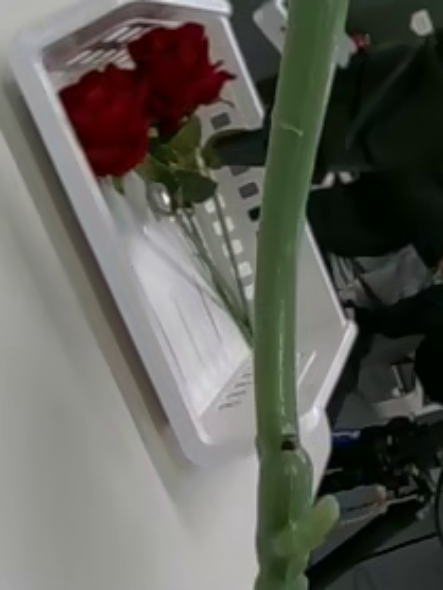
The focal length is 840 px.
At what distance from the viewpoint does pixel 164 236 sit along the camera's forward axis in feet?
2.56

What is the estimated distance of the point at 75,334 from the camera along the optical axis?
2.008ft

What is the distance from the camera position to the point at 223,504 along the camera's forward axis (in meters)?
0.74

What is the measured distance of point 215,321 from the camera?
2.711 feet

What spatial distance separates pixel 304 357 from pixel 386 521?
0.54 meters

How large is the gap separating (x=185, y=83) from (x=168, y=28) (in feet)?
0.16

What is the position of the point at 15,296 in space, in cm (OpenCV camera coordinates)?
(-13.6, 0.1, 56.4)

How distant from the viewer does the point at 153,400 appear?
2.247 feet

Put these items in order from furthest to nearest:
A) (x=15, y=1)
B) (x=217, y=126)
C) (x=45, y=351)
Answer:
1. (x=217, y=126)
2. (x=15, y=1)
3. (x=45, y=351)

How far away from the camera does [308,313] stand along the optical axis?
86.3cm

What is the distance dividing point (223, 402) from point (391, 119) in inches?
12.50

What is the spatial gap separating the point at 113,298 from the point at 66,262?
6.0 centimetres

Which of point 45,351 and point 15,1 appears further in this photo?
point 15,1

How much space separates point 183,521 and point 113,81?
0.34 meters

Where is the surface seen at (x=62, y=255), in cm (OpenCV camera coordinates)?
(-11.8, -2.9, 63.1)

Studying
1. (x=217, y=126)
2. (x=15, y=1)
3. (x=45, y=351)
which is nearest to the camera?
(x=45, y=351)

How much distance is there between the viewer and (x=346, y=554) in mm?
1252

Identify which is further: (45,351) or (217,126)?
(217,126)

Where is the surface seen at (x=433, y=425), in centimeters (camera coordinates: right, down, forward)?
(29.9, 18.4, 115.6)

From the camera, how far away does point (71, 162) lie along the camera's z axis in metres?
0.61

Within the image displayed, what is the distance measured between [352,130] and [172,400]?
0.813 ft

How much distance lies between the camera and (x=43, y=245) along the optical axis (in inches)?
24.11
